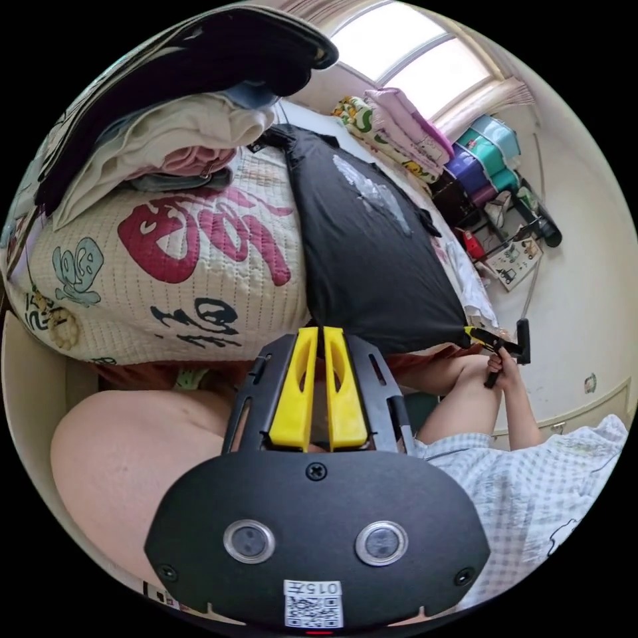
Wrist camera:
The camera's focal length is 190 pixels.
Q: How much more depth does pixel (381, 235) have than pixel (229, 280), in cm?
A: 19.4
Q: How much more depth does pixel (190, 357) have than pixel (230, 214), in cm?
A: 7.8
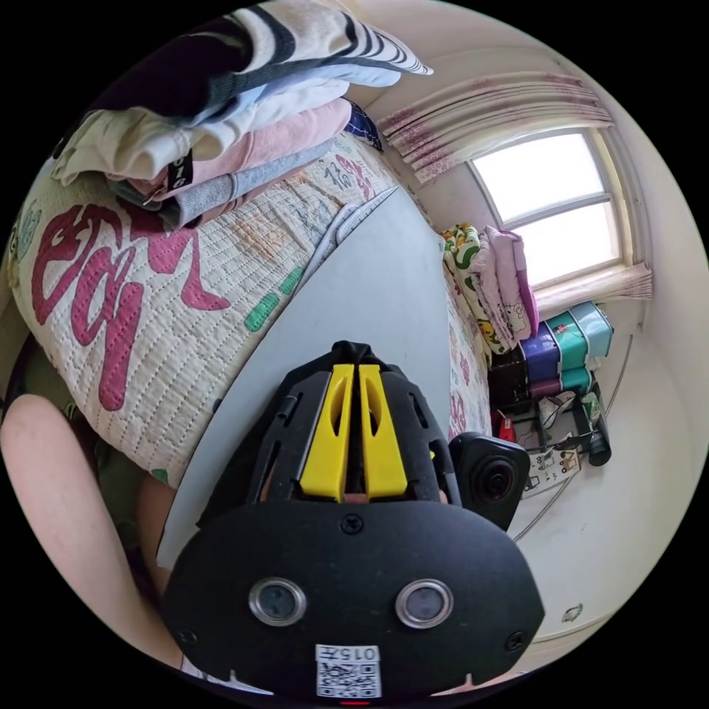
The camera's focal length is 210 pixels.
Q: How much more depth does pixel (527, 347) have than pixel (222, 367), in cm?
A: 153.7
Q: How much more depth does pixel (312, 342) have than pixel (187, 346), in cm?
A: 10.2
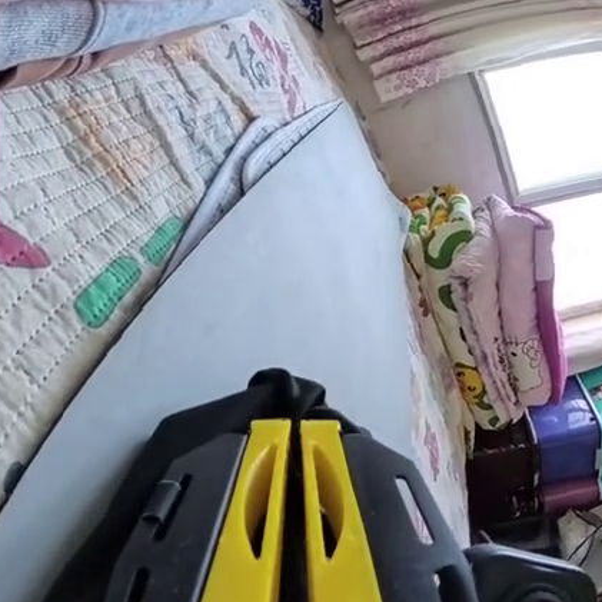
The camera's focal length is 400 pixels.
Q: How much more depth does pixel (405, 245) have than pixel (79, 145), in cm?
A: 133.1
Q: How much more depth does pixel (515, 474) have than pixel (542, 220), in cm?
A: 51.1
